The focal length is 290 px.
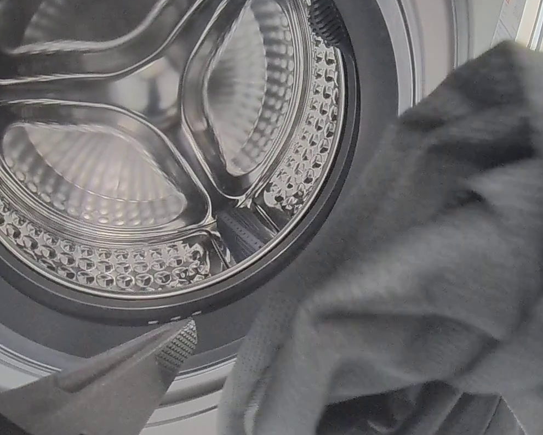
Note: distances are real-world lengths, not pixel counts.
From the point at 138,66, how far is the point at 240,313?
12.40 inches

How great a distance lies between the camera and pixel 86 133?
0.354 meters

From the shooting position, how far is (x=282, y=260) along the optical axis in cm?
29.7

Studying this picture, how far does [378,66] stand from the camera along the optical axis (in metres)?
0.166

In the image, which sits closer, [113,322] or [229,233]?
[113,322]

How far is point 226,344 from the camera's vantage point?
23.0 cm

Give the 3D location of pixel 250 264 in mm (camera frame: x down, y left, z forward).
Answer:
(49, 23, 303)

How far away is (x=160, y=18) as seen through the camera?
304mm

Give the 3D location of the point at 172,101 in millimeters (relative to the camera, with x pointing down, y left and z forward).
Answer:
(-154, 139, 366)

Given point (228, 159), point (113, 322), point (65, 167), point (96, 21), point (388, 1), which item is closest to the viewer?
point (388, 1)

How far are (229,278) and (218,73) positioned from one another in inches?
11.22

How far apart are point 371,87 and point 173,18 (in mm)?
286

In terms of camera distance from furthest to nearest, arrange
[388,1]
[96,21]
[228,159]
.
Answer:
1. [228,159]
2. [96,21]
3. [388,1]

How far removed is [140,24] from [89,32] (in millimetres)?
66

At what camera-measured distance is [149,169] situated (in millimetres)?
423

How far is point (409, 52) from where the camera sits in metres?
0.151

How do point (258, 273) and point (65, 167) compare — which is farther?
point (65, 167)

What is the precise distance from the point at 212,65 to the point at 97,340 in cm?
35.2

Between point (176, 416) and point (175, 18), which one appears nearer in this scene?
point (176, 416)

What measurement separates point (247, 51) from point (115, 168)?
26.4cm

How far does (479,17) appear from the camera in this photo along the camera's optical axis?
0.155m

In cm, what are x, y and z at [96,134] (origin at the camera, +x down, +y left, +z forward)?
(-10.6, 24.7, 36.0)

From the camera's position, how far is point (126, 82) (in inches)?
12.95
